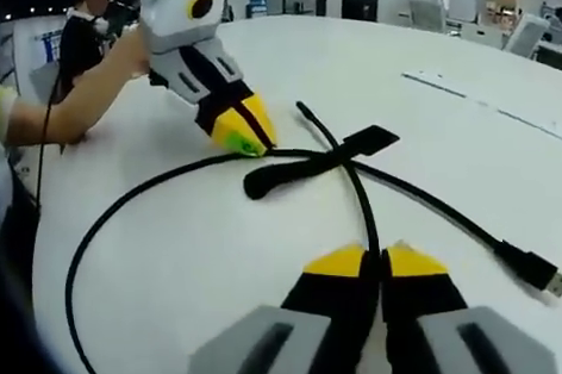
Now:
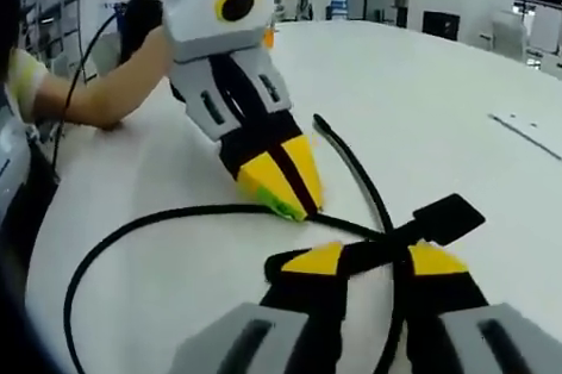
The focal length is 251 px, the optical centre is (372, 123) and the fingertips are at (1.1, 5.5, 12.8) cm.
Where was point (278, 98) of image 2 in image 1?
[233, 72]
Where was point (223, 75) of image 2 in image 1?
[190, 60]
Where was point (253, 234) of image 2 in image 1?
[226, 176]
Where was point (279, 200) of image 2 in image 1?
[245, 140]
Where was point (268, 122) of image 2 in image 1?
[229, 88]
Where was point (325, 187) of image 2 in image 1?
[276, 130]
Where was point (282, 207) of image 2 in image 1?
[247, 147]
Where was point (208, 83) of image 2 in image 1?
[182, 66]
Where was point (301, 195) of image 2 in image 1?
[261, 136]
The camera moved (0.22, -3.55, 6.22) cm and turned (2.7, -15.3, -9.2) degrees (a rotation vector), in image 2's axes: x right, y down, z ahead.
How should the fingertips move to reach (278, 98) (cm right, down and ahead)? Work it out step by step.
Same point in image 1: (233, 72)
Lens distortion: too large to triangulate
Depth by eye ~ 16.7 cm
Right of the camera ~ -6.7 cm
Down from the camera ~ -1.8 cm
From the fingertips = (right, down, depth) - fingertips = (-6.7, -1.8, 16.7) - (1.1, 5.5, 12.8) = (-7.8, -7.3, 3.9) cm
Would closing now pinch that exact spot? no
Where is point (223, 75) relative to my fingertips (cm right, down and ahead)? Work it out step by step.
Same point in image 1: (190, 60)
Lens distortion: too large to triangulate
Depth by eye ~ 14.5 cm
Right of the camera ~ -10.1 cm
Down from the camera ~ -3.2 cm
From the fingertips = (right, down, depth) - fingertips = (-10.1, -3.2, 14.5) - (1.1, 5.5, 12.8) = (-11.2, -8.7, 1.7) cm
Would closing now pinch that exact spot? no
